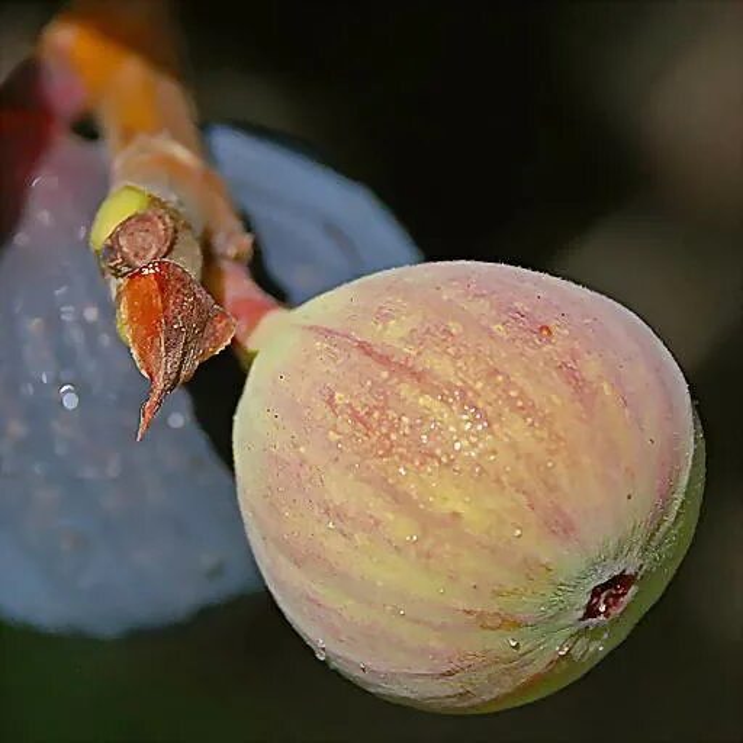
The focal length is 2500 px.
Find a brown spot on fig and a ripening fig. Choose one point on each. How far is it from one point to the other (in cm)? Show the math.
Brown spot on fig: at (608, 597), depth ≈ 23.2 cm
Ripening fig: at (465, 479), depth ≈ 22.2 cm
Gap across the image ≈ 1.8 cm
Depth gap = 23.2 - 22.2 = 1.0 cm
Straight-line distance = √(gap across the image² + depth gap²) = √(1.8² + 1.0²) = 2.1 cm
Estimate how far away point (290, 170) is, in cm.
30.5
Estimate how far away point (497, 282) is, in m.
0.236
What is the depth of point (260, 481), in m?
0.235
